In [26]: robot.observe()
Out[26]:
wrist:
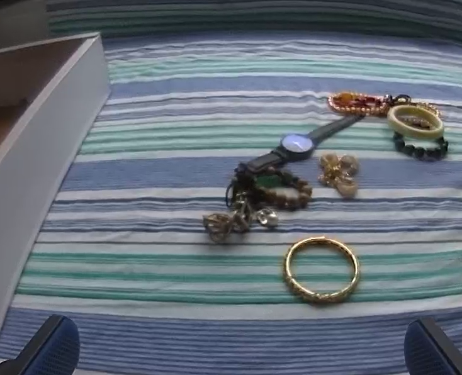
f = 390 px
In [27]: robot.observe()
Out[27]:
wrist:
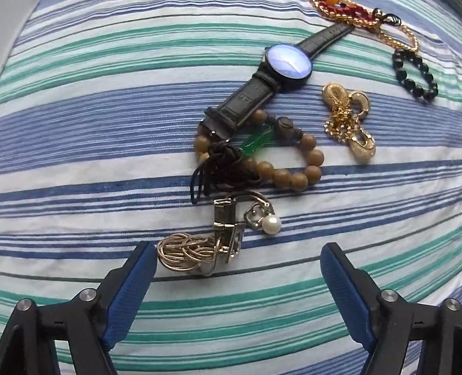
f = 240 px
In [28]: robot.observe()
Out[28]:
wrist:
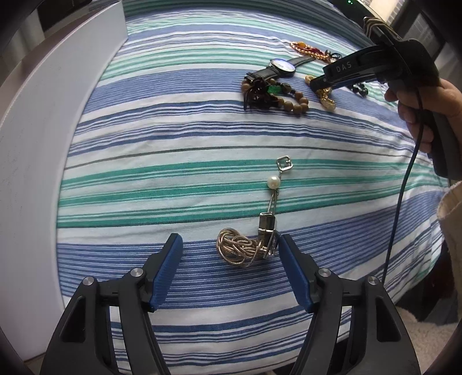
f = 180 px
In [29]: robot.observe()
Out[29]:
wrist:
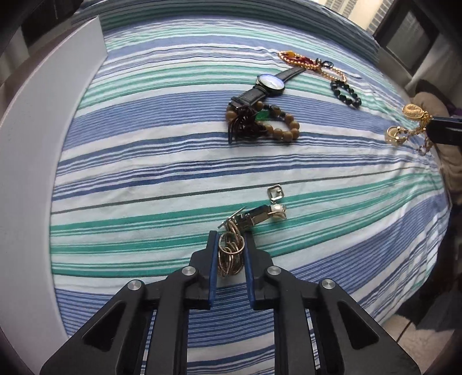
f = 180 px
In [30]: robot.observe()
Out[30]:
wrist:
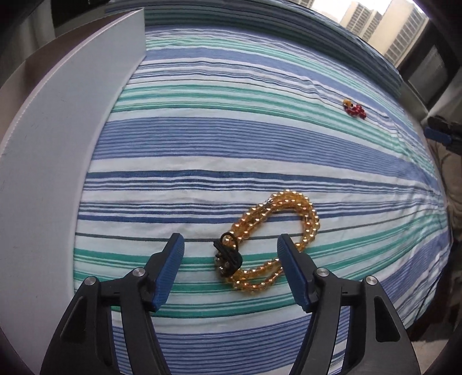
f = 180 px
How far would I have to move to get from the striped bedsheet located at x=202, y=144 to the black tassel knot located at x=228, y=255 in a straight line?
about 103 mm
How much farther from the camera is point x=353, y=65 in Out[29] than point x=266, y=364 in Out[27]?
220 mm
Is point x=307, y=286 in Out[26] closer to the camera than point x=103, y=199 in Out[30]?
no
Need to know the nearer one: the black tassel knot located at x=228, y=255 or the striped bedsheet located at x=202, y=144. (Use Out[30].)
the black tassel knot
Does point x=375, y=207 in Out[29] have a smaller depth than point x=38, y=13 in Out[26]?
yes
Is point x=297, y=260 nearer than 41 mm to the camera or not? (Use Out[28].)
no
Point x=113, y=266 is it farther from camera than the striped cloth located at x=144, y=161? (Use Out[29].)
no
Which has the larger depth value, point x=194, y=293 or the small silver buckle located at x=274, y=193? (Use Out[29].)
the small silver buckle located at x=274, y=193
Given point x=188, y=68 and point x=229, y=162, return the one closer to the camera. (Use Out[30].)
point x=229, y=162
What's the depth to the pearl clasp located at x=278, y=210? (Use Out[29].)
about 134 mm
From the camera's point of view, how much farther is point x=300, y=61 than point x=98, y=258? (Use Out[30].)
about 195 mm
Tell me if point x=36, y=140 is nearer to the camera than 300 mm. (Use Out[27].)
yes
